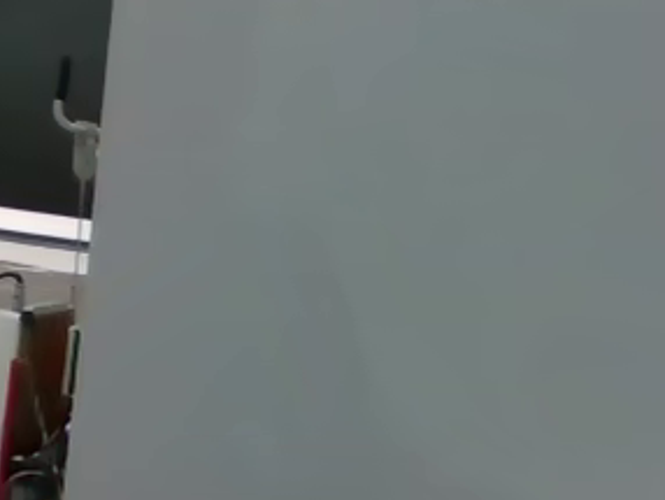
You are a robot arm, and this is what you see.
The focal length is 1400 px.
Question: Give the depth of the white panel at 433,280 relative to the camera.
Answer: 70.7 centimeters.

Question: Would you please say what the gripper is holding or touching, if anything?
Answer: Nothing; no gripper is visible

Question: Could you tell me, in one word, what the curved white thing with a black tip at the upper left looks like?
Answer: Hook

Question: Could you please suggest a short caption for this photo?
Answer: Plain grey surface filling the view

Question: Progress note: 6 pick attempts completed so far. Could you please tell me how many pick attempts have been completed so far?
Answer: So far, 6 pick attempts have been completed.

